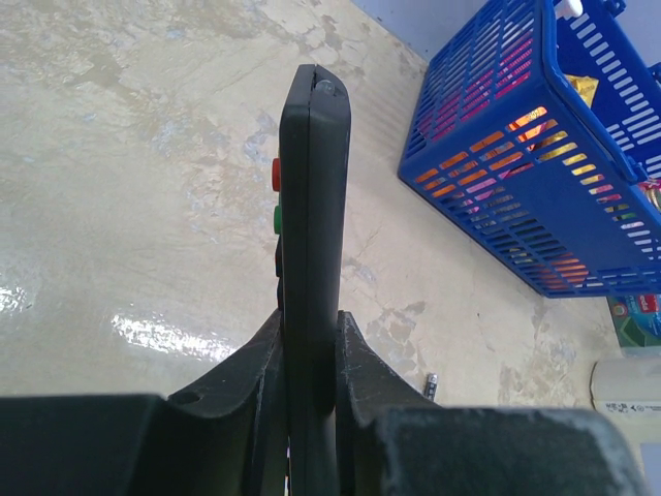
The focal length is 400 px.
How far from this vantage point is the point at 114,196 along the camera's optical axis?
28.9 centimetres

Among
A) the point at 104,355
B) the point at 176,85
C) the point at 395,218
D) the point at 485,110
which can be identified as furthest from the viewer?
the point at 395,218

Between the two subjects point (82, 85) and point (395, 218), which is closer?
point (82, 85)

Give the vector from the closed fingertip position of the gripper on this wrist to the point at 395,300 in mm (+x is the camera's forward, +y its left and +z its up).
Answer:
(277, -69, -27)

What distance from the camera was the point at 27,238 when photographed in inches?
9.94

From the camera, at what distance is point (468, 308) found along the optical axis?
495 millimetres

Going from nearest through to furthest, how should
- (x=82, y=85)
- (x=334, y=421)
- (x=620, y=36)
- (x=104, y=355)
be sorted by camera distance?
(x=334, y=421) < (x=104, y=355) < (x=82, y=85) < (x=620, y=36)

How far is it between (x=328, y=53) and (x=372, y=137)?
11.0 centimetres

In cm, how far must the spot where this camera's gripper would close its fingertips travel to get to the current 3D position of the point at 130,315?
18.6

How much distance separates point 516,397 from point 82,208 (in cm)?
51.1

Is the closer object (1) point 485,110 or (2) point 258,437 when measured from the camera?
(2) point 258,437

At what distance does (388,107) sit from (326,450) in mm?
462

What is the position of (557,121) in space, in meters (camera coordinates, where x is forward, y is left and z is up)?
(0.335, -0.185, 0.109)

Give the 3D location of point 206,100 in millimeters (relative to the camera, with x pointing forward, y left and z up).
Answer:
(354, 116, 133)

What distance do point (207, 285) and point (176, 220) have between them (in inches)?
2.20

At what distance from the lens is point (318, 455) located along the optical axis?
11.4 centimetres

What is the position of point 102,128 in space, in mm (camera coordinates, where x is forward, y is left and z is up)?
(297, 174, 91)

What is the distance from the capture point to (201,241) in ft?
1.047

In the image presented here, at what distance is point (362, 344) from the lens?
105mm

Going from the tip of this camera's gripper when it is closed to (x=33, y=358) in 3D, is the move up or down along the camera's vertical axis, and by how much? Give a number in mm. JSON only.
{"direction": "down", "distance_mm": 40}

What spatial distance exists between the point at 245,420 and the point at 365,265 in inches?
13.97

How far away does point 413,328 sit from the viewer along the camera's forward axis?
1.413 feet

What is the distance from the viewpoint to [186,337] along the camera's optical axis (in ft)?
0.963

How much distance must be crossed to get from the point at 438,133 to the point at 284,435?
391 mm

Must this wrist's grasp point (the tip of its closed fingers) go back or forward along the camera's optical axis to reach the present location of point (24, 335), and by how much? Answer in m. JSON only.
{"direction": "forward", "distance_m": 0.091}

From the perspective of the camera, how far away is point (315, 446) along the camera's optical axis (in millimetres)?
113

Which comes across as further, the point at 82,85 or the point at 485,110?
the point at 485,110
